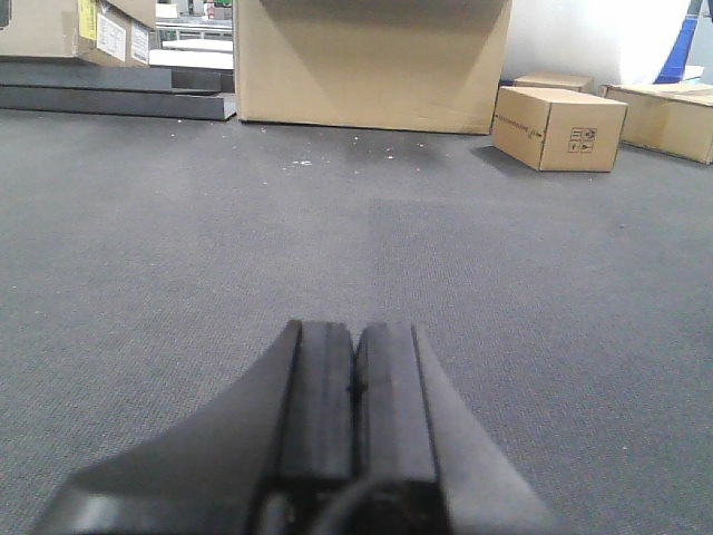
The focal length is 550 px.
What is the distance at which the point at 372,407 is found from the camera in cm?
8.8

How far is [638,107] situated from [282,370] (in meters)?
1.004

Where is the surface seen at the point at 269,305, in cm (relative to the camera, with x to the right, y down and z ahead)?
(-5.5, 4.8, 39.6)

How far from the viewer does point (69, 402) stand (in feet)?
0.956

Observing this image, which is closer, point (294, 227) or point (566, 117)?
point (294, 227)

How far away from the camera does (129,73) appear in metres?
0.955

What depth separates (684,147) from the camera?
87.3 centimetres

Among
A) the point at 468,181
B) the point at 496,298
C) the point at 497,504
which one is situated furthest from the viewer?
the point at 468,181

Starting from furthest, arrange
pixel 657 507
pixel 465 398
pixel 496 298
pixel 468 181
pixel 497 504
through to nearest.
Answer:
1. pixel 468 181
2. pixel 496 298
3. pixel 465 398
4. pixel 657 507
5. pixel 497 504

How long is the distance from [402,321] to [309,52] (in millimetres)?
634

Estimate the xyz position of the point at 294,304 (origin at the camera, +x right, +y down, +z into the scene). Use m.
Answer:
(-0.036, 0.047, 0.398)

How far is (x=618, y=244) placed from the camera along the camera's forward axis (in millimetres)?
539

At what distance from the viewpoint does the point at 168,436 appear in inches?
3.04

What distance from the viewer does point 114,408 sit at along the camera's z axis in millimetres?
289

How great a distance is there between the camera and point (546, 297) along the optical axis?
0.430 meters

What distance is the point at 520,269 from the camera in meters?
0.476

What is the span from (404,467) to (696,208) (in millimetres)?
710

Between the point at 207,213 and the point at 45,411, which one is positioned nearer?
the point at 45,411

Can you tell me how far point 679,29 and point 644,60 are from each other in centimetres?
18.4

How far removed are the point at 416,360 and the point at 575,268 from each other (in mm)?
427

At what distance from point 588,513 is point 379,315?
7.18 inches

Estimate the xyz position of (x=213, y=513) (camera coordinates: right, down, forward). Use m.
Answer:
(-0.014, 0.028, 0.057)

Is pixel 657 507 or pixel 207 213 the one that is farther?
pixel 207 213
